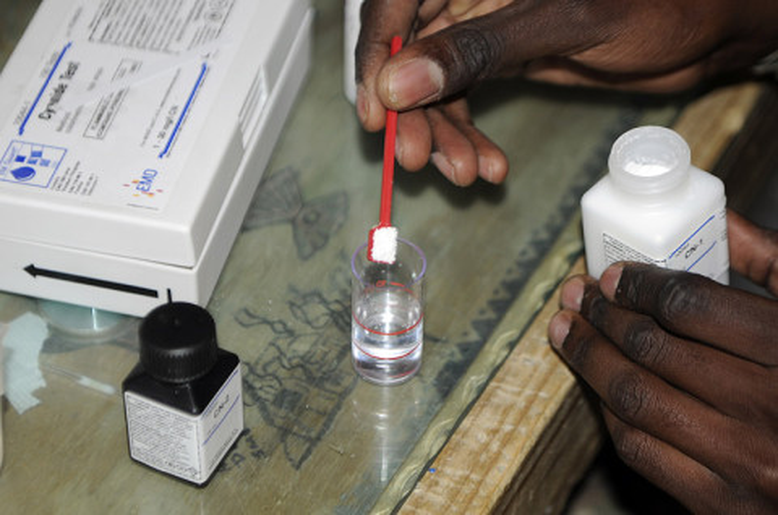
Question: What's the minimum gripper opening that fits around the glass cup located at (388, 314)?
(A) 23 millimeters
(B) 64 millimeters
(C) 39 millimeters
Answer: A

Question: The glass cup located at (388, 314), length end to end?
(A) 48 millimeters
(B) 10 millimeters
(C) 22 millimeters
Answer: A

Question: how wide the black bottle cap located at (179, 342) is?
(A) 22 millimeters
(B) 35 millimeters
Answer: A

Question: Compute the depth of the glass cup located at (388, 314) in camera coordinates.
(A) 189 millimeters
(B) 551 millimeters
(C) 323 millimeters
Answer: B

